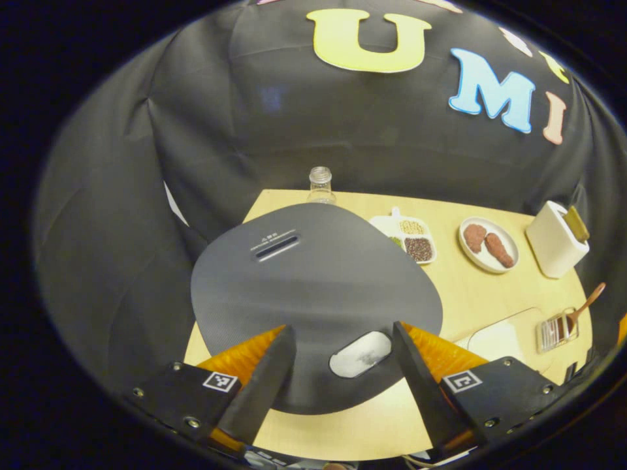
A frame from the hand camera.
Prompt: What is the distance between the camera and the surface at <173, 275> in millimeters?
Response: 664 millimeters

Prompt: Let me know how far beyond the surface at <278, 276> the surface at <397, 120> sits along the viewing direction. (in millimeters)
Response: 277 millimeters

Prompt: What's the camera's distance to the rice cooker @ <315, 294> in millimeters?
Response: 191 millimeters

